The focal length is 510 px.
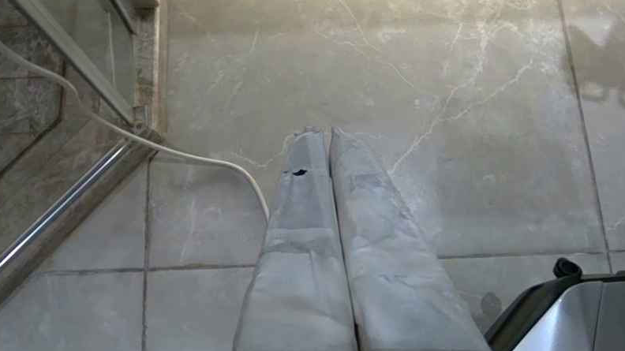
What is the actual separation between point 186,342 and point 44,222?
22.2 centimetres

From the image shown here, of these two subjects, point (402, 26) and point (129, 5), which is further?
point (402, 26)

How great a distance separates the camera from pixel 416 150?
67.3 centimetres

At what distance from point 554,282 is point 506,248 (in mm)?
256

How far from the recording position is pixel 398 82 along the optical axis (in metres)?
0.693

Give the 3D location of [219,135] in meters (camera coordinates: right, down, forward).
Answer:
(-0.123, -0.053, 0.662)

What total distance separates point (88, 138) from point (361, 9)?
15.91 inches

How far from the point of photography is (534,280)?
598mm

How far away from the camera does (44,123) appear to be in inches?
24.85

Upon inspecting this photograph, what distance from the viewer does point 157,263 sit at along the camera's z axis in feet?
2.026

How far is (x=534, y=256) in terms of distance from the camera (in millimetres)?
652

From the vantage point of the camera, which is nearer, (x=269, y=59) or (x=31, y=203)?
(x=31, y=203)

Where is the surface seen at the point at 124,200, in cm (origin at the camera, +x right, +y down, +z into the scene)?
(-23.9, 3.2, 63.3)

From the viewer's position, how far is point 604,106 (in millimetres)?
700

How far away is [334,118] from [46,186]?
1.204 ft

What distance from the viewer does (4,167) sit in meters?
0.614

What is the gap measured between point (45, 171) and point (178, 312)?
0.240 m

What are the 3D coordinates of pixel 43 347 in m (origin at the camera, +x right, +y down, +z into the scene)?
(-0.319, 0.204, 0.585)

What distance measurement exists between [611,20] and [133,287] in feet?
2.395

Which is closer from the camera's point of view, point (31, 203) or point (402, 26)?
point (31, 203)

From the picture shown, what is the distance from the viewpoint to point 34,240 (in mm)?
587
